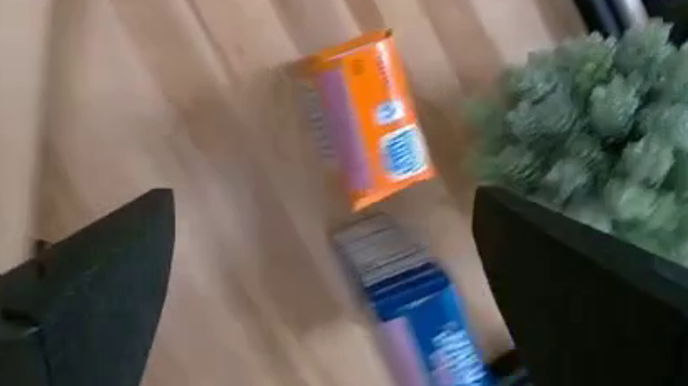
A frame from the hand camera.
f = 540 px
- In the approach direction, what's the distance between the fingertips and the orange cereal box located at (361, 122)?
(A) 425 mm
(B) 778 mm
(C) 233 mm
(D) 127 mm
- (D)
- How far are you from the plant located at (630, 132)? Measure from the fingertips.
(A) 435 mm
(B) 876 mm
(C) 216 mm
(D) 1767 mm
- (C)
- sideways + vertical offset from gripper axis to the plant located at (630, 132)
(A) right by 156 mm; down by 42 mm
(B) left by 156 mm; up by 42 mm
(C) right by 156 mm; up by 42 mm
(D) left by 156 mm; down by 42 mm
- (A)
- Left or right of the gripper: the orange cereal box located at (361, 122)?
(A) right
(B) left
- (A)
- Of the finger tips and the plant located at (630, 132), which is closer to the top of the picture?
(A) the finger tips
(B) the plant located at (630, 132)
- (B)
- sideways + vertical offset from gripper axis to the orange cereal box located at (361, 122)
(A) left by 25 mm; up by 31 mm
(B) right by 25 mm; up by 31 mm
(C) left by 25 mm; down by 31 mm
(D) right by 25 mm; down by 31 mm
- (D)
